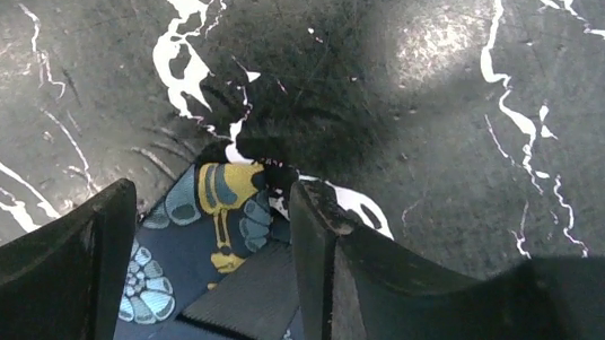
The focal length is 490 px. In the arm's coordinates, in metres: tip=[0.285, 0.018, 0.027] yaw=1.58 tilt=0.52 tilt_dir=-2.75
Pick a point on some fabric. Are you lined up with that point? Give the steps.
Fabric: pixel (212, 223)
Where the gripper would land: (215, 179)
Gap right in the image ≈ -0.001 m
Gap up in the image ≈ -0.014 m
Image right, in the arm's axes = (cos(yaw), sin(yaw)) = (cos(1.58), sin(1.58)) = (-0.009, 1.000)
Image up, in the arm's axes = (-sin(yaw), cos(yaw)) = (-1.000, -0.009)
Move = gap right · image right + gap up · image up = -0.001 · (-0.009, 1.000) + (-0.014) · (-1.000, -0.009) = (0.014, -0.001) m
New position = tip + move = (0.285, 0.018) + (0.014, -0.001) = (0.299, 0.017) m
Distance to move = √(0.014² + (-0.001)²) = 0.014 m
Lined up (within 0.02 m)? 0.014 < 0.02, so yes
